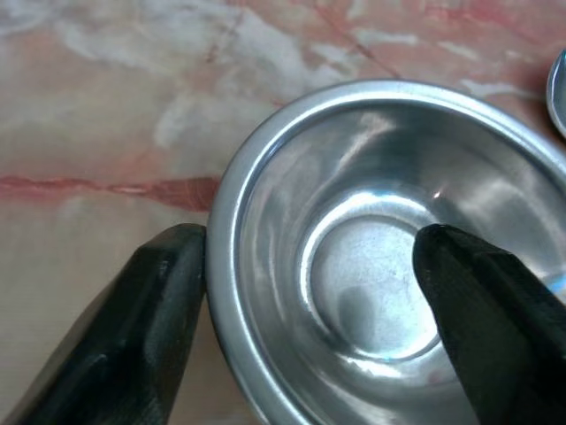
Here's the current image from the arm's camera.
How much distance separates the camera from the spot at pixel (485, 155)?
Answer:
121 millimeters
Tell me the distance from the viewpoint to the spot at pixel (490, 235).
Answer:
131 millimeters
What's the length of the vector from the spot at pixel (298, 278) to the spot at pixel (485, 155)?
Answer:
77 millimeters
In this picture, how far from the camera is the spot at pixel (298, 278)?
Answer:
129 millimeters
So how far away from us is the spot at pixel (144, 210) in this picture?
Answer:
136 millimeters
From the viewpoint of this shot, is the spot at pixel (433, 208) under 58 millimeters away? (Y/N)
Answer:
N
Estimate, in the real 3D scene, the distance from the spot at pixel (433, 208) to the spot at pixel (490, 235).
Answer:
22 millimeters
